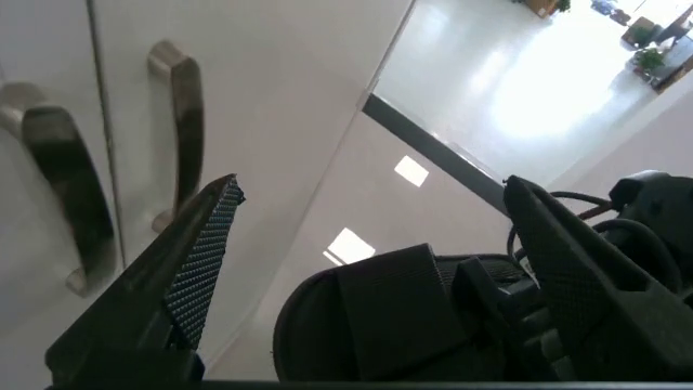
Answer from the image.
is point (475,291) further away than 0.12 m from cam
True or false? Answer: True.
